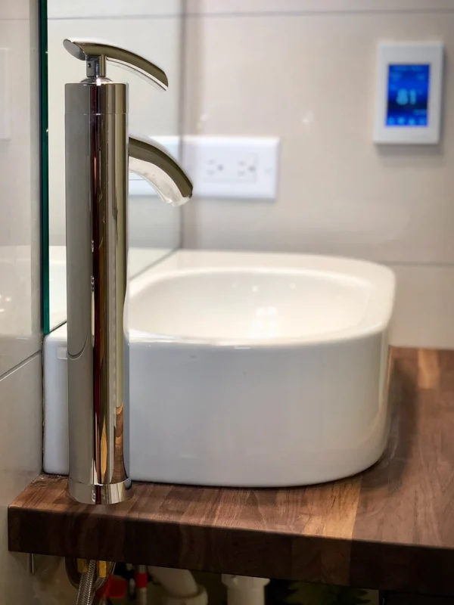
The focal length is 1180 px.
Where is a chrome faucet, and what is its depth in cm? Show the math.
Location: (101, 262)
Endpoints: (94, 501), (109, 47)
Span in the image = √((109 - 94)² + (501 - 47)²) = 454 px
Real span ≈ 31.3 cm
Distance from the camera = focal length · real span / span in the image = 1180 · 31.3 / 454 = 81.4 cm
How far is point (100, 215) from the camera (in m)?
0.800
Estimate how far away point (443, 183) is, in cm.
128.6
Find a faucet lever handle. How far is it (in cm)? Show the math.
Location: (114, 57)
Endpoints: (63, 44), (166, 77)
Span in the image = √((166 - 63)² + (77 - 44)²) = 108 px
Real span ≈ 7.4 cm
Distance from the camera = focal length · real span / span in the image = 1180 · 7.4 / 108 = 80.9 cm
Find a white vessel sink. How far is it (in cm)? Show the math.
Location: (253, 371)
Endpoints: (48, 417), (387, 341)
Span in the image = √((387 - 48)² + (417 - 341)²) = 347 px
Real span ≈ 25.9 cm
Distance from the camera = focal length · real span / span in the image = 1180 · 25.9 / 347 = 88.1 cm
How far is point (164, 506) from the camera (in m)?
0.846
